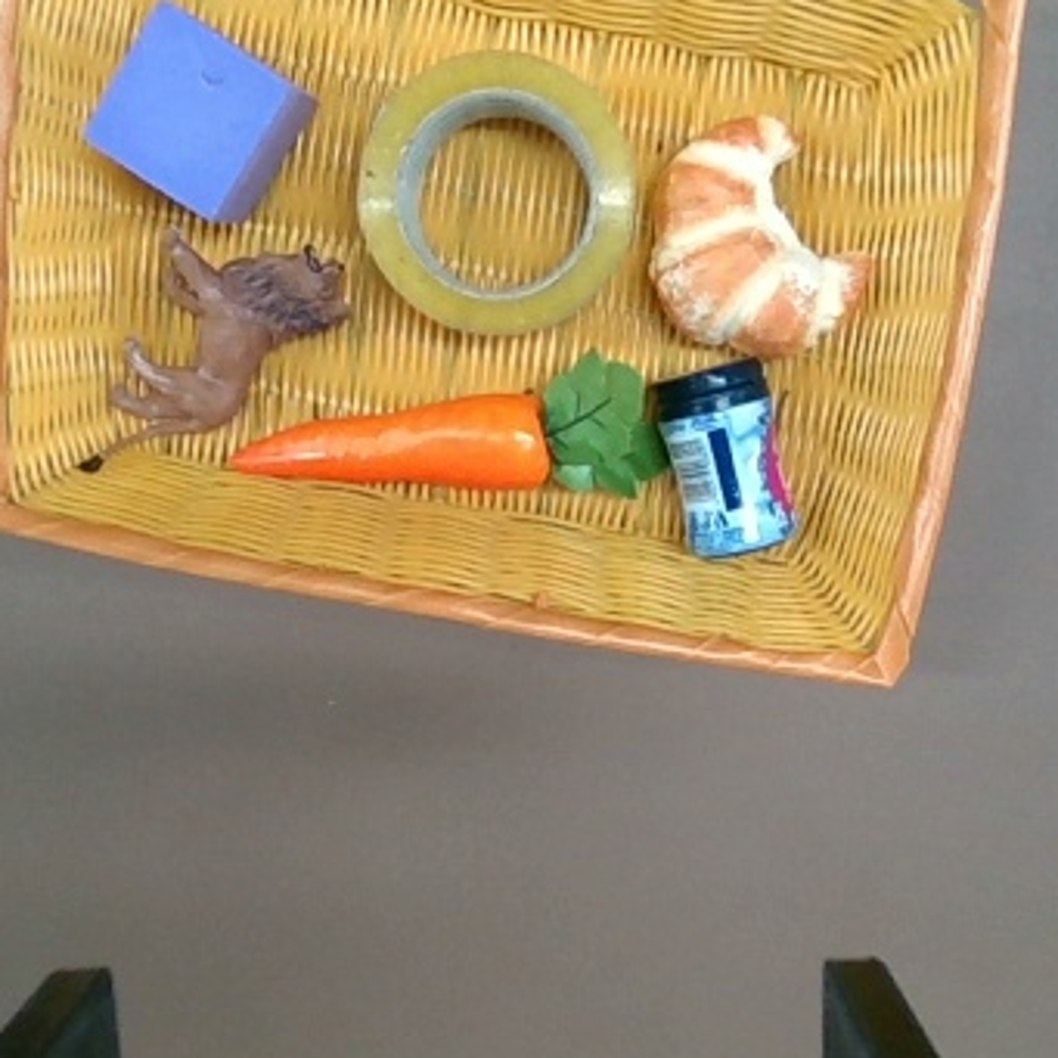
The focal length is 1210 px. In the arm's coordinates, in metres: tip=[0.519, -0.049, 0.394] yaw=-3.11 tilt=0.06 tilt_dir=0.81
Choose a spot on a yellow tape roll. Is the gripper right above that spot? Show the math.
Yellow tape roll: at (473, 88)
Spot straight below the gripper: (553, 554)
Error right in the image ≈ -0.029 m
Error up in the image ≈ 0.188 m
Image right, in the arm's axes = (cos(yaw), sin(yaw)) = (cos(-3.11), sin(-3.11)) = (-1.000, -0.032)
Image up, in the arm's axes = (-sin(yaw), cos(yaw)) = (0.032, -1.000)
Move = error right × image right + error up × image up = -0.029 × (-1.000, -0.032) + 0.188 × (0.032, -1.000) = (0.035, -0.187) m
New position = tip + move = (0.519, -0.049) + (0.035, -0.187) = (0.554, -0.236) m
Length of the move = √(0.035² + (-0.187)²) = 0.190 m
Lined up (within 0.02 m)? 0.190 ≥ 0.02, so no
